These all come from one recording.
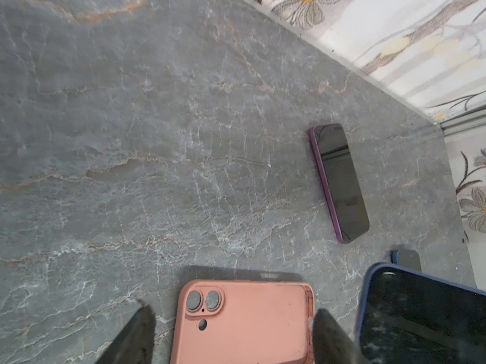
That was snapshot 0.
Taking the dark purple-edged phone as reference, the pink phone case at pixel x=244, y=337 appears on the left side in the photo.
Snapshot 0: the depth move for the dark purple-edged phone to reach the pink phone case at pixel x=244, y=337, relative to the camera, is closer
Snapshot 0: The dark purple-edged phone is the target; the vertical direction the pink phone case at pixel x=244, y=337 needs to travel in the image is up.
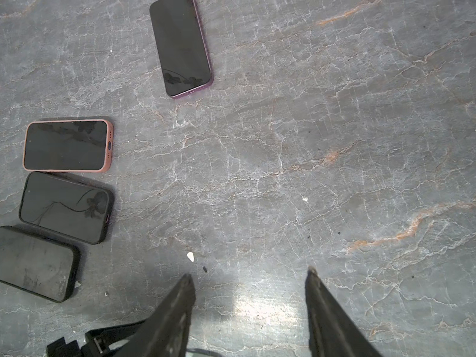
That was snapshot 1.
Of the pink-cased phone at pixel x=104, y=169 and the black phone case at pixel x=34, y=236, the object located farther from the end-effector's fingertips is the black phone case.
